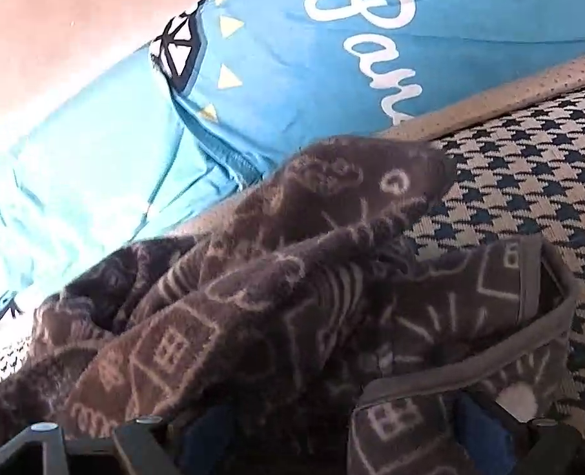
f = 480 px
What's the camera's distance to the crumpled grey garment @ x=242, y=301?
0.132 metres.
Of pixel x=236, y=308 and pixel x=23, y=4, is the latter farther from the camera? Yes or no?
Yes.
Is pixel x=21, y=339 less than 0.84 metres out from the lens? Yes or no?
Yes.
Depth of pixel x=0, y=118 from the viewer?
0.854 metres.
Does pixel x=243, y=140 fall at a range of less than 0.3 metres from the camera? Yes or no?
No.
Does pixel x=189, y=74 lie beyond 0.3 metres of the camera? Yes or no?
Yes.
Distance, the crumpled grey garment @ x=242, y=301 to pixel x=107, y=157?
0.350 metres.
